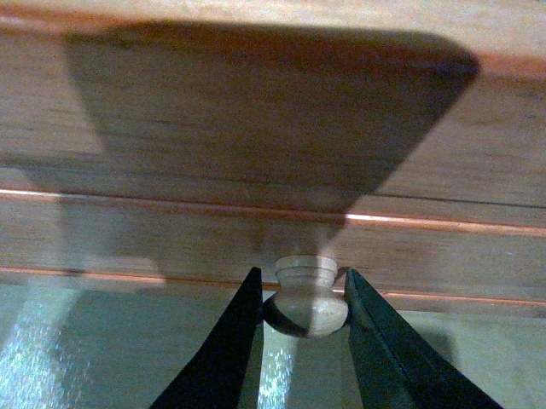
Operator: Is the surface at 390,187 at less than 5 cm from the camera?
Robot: No.
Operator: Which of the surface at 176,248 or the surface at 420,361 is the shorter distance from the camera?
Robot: The surface at 420,361.
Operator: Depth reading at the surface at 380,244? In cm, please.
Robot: 8.9 cm.
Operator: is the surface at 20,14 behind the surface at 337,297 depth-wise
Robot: No.
